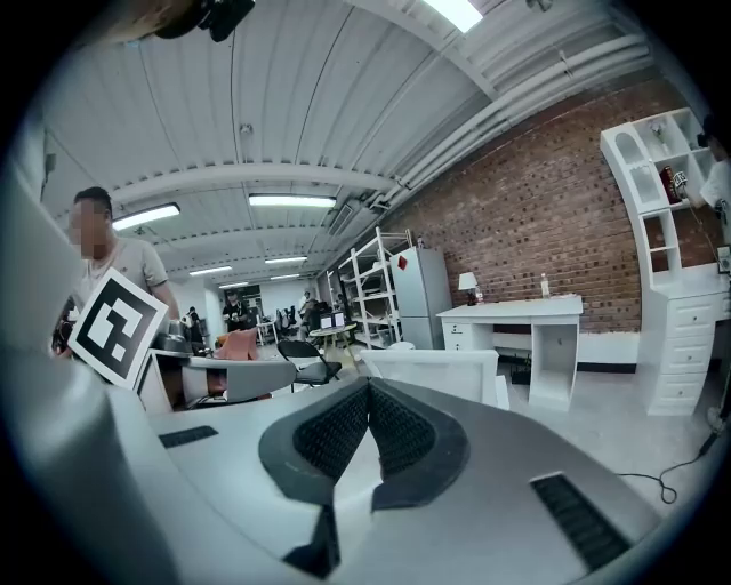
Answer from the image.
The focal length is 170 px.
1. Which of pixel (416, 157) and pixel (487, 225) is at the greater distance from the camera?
Pixel (416, 157), it's more distant.
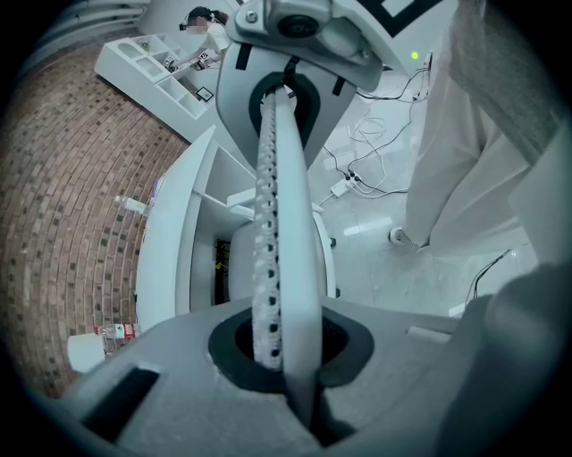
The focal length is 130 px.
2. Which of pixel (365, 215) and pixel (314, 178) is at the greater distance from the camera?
Pixel (314, 178), it's more distant.
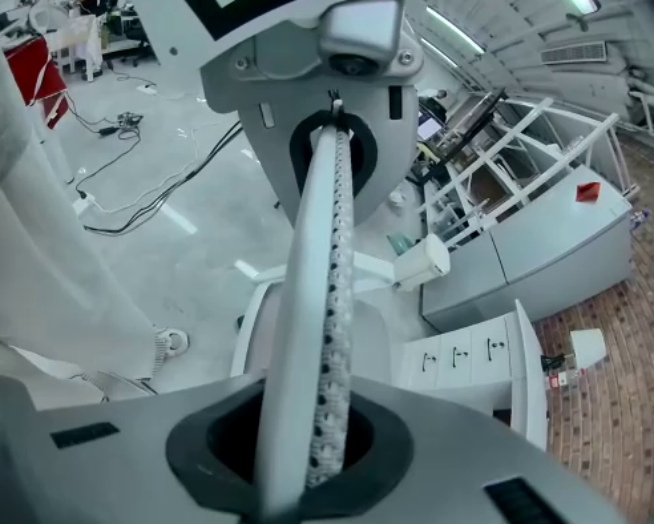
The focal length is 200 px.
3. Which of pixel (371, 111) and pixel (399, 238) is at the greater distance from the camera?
Pixel (399, 238), it's more distant.
